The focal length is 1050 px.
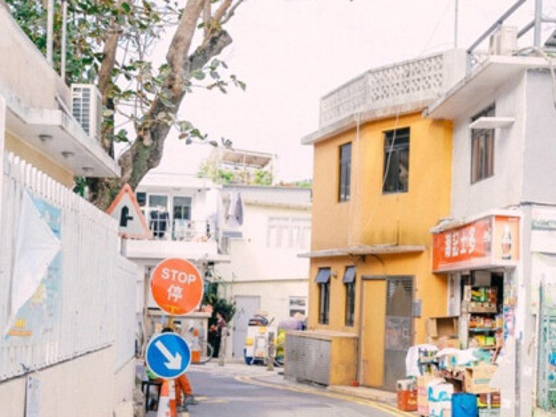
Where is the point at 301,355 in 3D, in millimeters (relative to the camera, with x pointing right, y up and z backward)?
(645, -3965, -28334)

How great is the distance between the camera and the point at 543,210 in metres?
18.4

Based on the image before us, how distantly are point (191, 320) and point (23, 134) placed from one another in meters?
25.9

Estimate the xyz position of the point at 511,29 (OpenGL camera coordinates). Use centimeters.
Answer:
(418, 320, -1876)

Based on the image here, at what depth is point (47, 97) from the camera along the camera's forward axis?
14906 mm

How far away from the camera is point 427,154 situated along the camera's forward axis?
2399 cm

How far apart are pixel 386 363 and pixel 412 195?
400cm

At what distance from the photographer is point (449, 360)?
58.5ft

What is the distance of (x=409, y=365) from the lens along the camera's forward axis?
807 inches

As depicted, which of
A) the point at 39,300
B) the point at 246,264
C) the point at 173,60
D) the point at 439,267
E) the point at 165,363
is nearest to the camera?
the point at 39,300

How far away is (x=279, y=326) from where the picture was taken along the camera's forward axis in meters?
40.3

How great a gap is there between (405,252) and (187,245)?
15.9 m

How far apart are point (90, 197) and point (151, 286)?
4.76m

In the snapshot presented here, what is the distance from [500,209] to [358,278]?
309 inches

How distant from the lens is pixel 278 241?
150ft

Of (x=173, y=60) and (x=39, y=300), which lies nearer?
(x=39, y=300)

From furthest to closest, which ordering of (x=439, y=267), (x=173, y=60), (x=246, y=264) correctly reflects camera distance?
(x=246, y=264) > (x=439, y=267) > (x=173, y=60)

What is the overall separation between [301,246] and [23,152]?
107 feet

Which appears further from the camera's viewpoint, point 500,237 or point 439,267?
point 439,267

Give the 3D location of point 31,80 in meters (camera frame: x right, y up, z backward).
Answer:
(-3.20, 1.66, -13.88)

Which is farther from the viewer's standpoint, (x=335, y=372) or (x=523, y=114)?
(x=335, y=372)

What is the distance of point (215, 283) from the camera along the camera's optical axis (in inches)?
1716

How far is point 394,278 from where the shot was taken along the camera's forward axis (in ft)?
80.9
